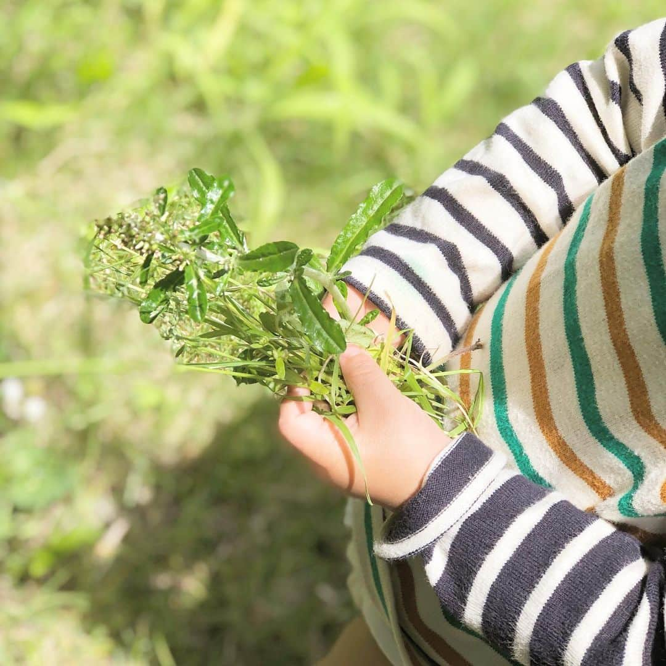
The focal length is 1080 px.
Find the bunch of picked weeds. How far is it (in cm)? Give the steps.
Position in the image: (259, 299)
Edges: (97, 222), (481, 402)
Size in the image = √((481 - 97)² + (402 - 222)²) = 424 px
Real size ≈ 17.5 cm
Depth = focal length × real size / size in the image = 1080 × 17.5 / 424 = 44.6 cm
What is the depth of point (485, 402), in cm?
49.3
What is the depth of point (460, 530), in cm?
46.6
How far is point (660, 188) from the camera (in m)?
0.440
